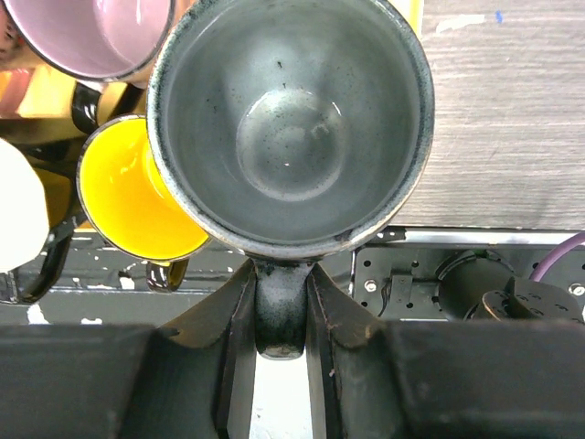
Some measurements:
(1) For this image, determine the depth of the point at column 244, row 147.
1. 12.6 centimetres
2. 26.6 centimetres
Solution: 1. 12.6 centimetres
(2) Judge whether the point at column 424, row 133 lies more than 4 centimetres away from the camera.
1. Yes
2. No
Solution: 1. Yes
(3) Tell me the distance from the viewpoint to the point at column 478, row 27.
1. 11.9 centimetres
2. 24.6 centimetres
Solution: 2. 24.6 centimetres
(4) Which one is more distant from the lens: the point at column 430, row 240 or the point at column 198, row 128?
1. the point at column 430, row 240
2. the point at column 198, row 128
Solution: 1. the point at column 430, row 240
